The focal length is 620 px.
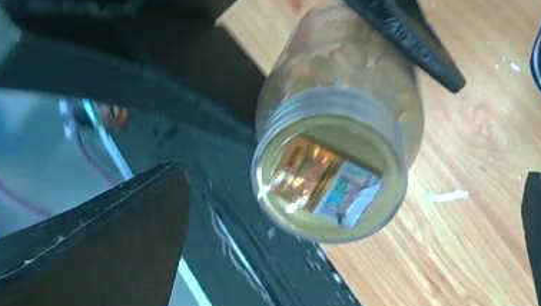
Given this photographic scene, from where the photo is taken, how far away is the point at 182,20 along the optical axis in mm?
222

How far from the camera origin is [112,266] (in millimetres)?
117

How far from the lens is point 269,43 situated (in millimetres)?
539

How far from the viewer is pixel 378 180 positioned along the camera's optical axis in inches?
6.00

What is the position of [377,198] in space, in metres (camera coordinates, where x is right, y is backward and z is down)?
(0.027, -0.155, 0.011)

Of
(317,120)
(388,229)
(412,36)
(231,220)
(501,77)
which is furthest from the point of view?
(231,220)

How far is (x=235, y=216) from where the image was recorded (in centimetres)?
55.4

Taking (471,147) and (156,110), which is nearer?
(156,110)

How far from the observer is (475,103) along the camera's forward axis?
432mm

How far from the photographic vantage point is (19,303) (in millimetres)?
90

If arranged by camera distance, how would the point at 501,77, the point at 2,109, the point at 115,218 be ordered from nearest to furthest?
the point at 115,218 → the point at 501,77 → the point at 2,109

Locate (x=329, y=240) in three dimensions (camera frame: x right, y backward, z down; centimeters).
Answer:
(1.6, -16.4, 2.3)

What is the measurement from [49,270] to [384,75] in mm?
108

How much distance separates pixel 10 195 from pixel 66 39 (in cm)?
57.8

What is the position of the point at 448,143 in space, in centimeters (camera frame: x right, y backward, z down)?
(13.3, -44.4, -0.7)

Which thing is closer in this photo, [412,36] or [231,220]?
[412,36]

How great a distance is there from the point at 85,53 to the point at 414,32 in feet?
0.31

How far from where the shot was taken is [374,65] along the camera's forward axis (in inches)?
6.88

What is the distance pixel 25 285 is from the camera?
92 millimetres

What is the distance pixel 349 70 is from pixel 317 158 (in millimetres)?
30

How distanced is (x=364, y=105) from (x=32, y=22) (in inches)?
3.34

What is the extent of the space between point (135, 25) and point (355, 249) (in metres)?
0.33

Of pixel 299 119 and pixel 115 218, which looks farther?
pixel 299 119
